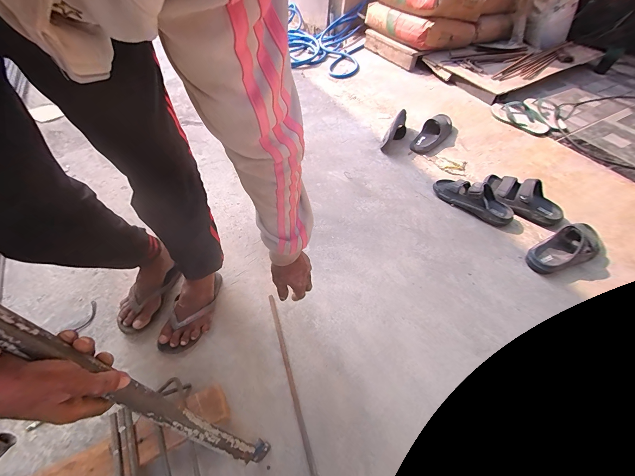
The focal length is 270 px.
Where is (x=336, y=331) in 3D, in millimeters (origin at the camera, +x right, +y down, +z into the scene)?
(50, 245, 702)

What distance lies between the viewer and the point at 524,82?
1.390 meters

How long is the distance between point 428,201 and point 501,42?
1177 mm

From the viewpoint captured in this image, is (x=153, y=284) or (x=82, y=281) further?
(x=82, y=281)

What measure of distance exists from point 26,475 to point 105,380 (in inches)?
19.32

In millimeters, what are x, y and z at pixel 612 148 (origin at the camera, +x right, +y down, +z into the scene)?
(1242, -377, 1126)

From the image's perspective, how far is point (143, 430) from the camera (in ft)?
1.724

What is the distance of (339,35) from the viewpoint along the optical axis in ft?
6.282

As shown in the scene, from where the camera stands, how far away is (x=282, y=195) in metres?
0.380

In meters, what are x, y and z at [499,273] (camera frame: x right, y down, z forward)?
(0.551, 0.108, 0.809)

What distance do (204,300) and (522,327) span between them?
83.1 centimetres

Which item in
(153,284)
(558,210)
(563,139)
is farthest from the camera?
(563,139)

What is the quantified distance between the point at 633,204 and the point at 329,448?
1.239m

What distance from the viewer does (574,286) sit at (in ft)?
2.605

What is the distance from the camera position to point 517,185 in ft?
3.197

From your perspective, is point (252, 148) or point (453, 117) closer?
point (252, 148)

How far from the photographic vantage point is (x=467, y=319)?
72.1 cm

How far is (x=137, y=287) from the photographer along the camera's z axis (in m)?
0.695

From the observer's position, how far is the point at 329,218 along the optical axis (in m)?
0.948

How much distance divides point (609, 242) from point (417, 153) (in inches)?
27.82

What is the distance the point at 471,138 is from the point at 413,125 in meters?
0.266

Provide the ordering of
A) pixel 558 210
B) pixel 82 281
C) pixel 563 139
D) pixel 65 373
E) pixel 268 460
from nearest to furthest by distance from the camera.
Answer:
pixel 65 373 < pixel 268 460 < pixel 82 281 < pixel 558 210 < pixel 563 139

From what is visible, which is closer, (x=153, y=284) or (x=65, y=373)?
(x=65, y=373)
